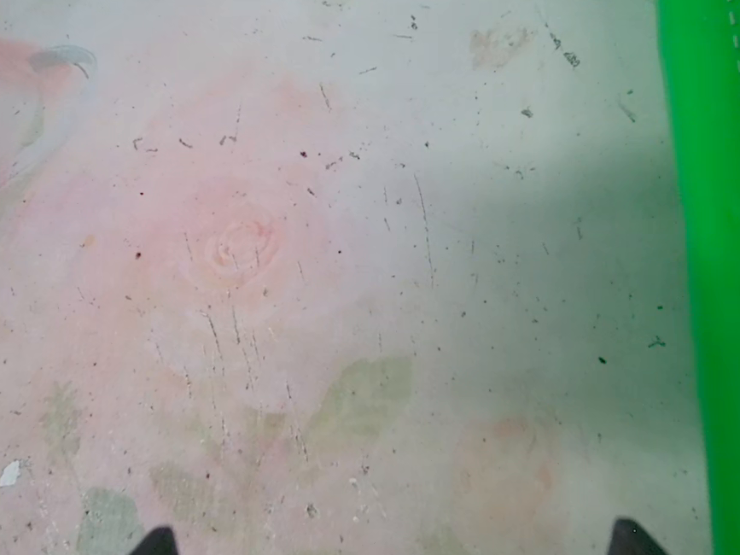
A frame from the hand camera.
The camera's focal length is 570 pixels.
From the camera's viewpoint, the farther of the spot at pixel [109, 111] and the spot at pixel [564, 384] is the spot at pixel [109, 111].
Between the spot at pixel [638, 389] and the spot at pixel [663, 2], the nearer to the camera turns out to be the spot at pixel [663, 2].
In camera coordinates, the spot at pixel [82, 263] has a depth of 29.7 centimeters.
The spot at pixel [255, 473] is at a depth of 24.2 centimeters.
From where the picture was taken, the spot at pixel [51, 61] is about 35.0 centimeters away.
